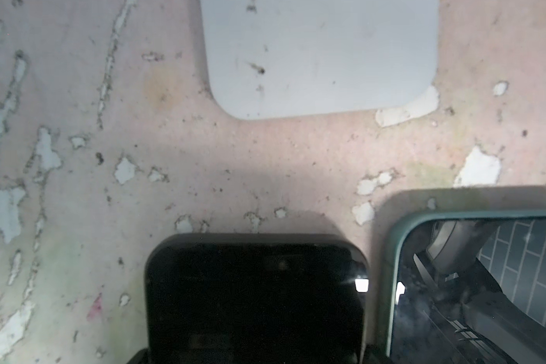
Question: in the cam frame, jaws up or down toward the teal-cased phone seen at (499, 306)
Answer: Up

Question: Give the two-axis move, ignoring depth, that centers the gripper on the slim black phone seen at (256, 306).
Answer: 0.0 inches right and 0.9 inches up

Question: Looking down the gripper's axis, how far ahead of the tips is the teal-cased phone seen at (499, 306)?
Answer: 0.2 inches

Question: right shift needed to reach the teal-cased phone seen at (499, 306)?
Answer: Yes

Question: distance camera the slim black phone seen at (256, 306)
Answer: 3.3 inches

